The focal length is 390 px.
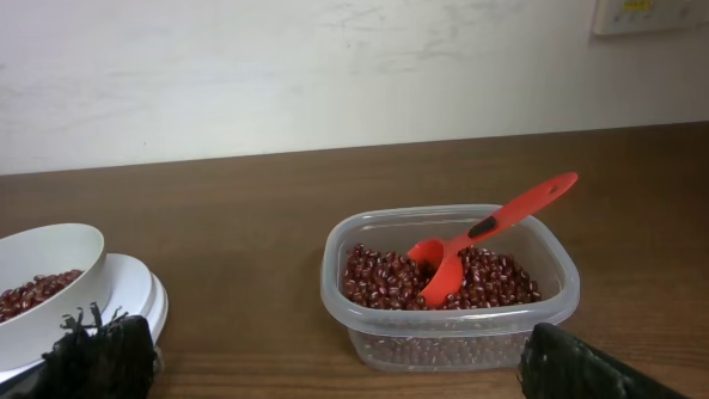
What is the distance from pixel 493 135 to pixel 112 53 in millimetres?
583

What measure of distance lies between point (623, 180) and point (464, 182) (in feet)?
0.60

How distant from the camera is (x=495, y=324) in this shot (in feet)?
0.72

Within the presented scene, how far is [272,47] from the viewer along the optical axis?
545mm

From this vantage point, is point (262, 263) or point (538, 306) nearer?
point (538, 306)

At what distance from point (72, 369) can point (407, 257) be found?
25.5cm

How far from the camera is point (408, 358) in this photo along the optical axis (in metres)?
0.26

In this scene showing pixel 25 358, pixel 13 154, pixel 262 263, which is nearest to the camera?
pixel 25 358

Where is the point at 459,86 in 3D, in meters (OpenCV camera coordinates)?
(0.153, -0.165, 0.569)

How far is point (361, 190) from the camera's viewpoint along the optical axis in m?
0.49

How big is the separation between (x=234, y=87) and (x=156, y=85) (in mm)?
121

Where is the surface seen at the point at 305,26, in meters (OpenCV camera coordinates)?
(-0.068, -0.238, 0.531)

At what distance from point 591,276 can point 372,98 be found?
0.37 metres

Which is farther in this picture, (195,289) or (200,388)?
(195,289)

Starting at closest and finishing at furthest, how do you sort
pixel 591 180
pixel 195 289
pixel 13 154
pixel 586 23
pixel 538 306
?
pixel 538 306
pixel 195 289
pixel 591 180
pixel 586 23
pixel 13 154

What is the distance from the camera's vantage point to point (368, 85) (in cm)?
57.1

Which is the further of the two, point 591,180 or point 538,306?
point 591,180

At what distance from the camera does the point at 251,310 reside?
12.99 inches

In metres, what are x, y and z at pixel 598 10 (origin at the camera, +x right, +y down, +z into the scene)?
(0.317, -0.247, 0.508)

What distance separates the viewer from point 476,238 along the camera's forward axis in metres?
0.26

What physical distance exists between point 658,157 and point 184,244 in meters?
0.60

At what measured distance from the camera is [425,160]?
1.813ft

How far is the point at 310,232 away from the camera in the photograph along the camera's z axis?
0.42 m
